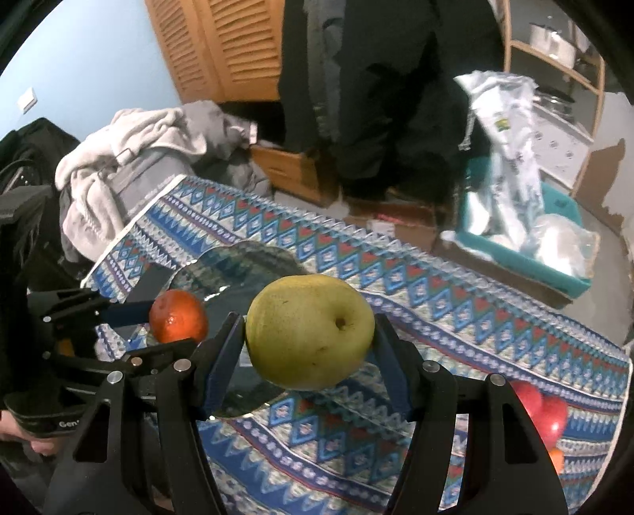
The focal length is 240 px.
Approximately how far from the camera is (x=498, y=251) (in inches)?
12.95

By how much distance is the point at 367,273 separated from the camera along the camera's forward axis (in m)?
0.319

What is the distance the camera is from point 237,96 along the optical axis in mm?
700

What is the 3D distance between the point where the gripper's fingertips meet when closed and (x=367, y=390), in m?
0.155

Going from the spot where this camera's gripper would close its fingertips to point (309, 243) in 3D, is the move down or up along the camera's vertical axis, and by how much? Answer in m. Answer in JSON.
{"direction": "up", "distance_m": 0.055}

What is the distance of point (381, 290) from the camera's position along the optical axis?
28.5 cm

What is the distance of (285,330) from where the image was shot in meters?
0.094

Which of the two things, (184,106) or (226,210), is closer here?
(226,210)

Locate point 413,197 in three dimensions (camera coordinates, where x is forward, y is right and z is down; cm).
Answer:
(71.4, 34.2, -18.9)

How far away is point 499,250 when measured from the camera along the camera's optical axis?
32.7 centimetres

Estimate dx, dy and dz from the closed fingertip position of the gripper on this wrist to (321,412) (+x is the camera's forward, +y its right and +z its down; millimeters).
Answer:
(88, 14, 126)

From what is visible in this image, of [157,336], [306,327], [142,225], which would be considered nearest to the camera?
[306,327]

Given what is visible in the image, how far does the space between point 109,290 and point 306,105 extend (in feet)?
1.983

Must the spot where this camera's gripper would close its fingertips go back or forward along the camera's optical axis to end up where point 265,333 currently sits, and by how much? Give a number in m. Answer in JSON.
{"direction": "back", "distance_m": 0.032}

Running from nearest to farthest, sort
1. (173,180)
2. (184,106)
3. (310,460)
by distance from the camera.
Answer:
1. (310,460)
2. (173,180)
3. (184,106)

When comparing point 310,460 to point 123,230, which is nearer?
point 310,460

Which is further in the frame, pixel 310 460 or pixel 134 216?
pixel 134 216

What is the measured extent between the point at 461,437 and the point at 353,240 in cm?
30.7

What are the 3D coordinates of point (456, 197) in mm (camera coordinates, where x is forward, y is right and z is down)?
(441, 320, -126)

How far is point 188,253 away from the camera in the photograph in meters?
0.411

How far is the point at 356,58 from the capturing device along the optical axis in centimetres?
31.8

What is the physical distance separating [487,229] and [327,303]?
47.0 centimetres

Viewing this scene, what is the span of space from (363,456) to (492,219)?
474 mm

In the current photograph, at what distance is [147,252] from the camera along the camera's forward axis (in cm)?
43.1

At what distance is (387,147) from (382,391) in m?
0.473

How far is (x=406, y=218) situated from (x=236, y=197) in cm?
48.9

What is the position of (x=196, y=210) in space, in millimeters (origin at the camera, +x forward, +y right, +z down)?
(463, -226, -95)
